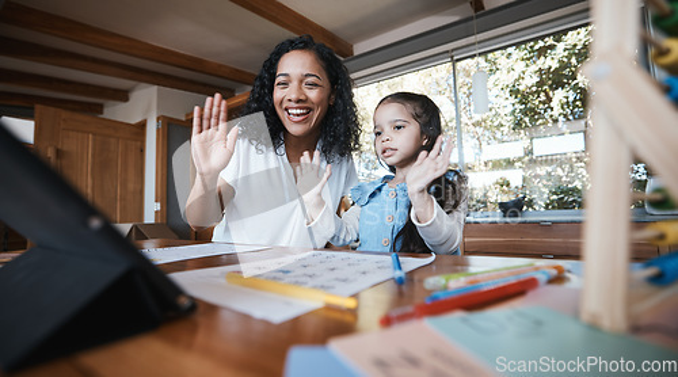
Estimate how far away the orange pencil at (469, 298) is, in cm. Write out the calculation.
Edge pixels: (379, 321), (540, 282)
Real size across the view ≈ 14.8 cm
Apparent size = √((540 - 379)² + (321 - 282)²) = 166 px
Focal length ≈ 330 px
Depth = focal length · real size / apparent size = 330 · 14.8 / 166 = 29.4 cm
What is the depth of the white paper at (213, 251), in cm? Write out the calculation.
Edge pixels: (149, 259), (266, 246)
Real size across the view ≈ 28.2 cm
Apparent size = √((266 - 149)² + (259 - 246)²) = 118 px
Depth = focal length · real size / apparent size = 330 · 28.2 / 118 = 78.9 cm
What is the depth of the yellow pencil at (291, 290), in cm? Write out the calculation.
Edge pixels: (225, 276), (357, 304)
Real size across the view ≈ 14.7 cm
Apparent size = √((357 - 225)² + (304 - 276)²) = 135 px
Depth = focal length · real size / apparent size = 330 · 14.7 / 135 = 35.9 cm
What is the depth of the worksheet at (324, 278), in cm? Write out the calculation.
Edge pixels: (184, 271), (411, 271)
Real size across the view ≈ 31.7 cm
Apparent size = 411 - 184 = 227 px
Depth = focal length · real size / apparent size = 330 · 31.7 / 227 = 46.1 cm
